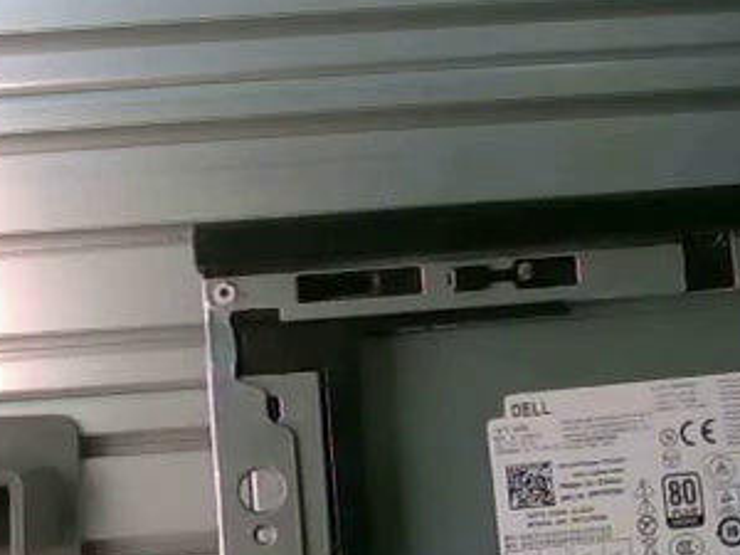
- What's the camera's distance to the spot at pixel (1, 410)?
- Around 36 centimetres
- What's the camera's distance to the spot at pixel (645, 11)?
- Around 40 centimetres
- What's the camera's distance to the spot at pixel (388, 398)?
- Around 22 centimetres
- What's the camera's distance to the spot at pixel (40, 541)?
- Around 33 centimetres
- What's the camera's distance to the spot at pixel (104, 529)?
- Around 36 centimetres
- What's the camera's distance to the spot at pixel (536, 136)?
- Around 39 centimetres
